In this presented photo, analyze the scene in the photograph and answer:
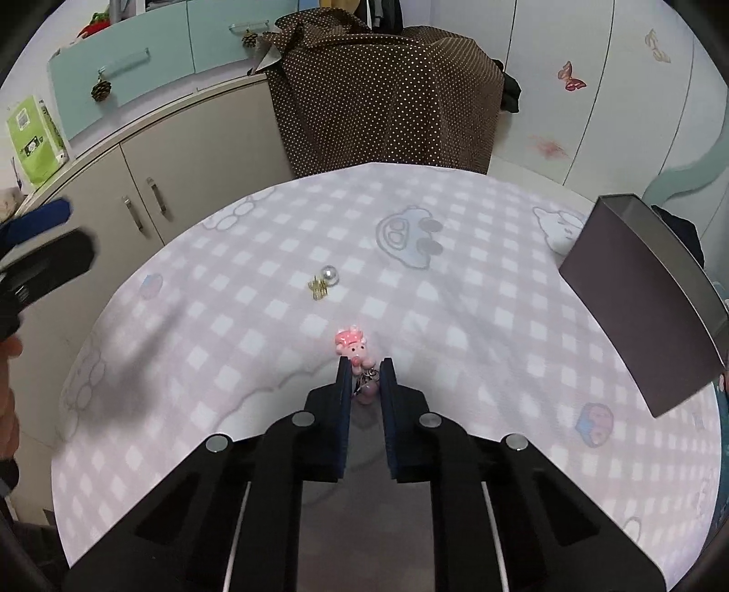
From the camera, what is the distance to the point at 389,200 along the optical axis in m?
0.222

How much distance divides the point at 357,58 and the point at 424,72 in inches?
6.34

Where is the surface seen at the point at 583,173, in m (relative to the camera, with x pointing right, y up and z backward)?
(0.956, 0.534, -0.854)

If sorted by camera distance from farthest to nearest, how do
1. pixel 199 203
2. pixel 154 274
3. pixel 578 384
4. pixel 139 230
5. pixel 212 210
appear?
pixel 212 210, pixel 199 203, pixel 139 230, pixel 154 274, pixel 578 384

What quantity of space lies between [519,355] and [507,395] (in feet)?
0.086

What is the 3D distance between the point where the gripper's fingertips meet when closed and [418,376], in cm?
2.5

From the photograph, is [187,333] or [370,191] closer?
[187,333]

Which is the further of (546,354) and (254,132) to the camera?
(254,132)

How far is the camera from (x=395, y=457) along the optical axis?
6.8cm

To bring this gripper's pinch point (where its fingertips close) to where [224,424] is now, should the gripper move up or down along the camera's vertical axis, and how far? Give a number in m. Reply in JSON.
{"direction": "down", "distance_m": 0.024}

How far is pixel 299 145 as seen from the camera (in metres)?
0.736

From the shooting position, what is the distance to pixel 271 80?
572 mm

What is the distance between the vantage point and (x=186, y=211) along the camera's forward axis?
0.592 metres

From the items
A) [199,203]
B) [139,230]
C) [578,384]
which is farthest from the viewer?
[199,203]

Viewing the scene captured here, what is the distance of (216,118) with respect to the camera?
1.709ft

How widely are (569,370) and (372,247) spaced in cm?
14.9

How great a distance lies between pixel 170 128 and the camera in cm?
43.3

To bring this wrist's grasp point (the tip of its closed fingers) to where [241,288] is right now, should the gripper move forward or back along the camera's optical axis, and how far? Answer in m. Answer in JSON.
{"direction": "forward", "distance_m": 0.034}

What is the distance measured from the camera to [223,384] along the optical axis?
0.409ft

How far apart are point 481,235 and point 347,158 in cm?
56.8

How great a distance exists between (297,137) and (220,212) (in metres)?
0.639

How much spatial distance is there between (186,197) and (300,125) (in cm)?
37.9

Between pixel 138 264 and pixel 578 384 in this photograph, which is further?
pixel 138 264

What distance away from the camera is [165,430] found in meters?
0.105

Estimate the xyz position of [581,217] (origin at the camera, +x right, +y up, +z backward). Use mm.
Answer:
(232, 84, -226)

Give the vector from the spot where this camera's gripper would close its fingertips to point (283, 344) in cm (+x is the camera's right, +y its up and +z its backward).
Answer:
(-4.3, 1.1, -1.1)

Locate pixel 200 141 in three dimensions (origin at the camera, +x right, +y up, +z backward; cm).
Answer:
(-39.7, 37.6, -52.3)
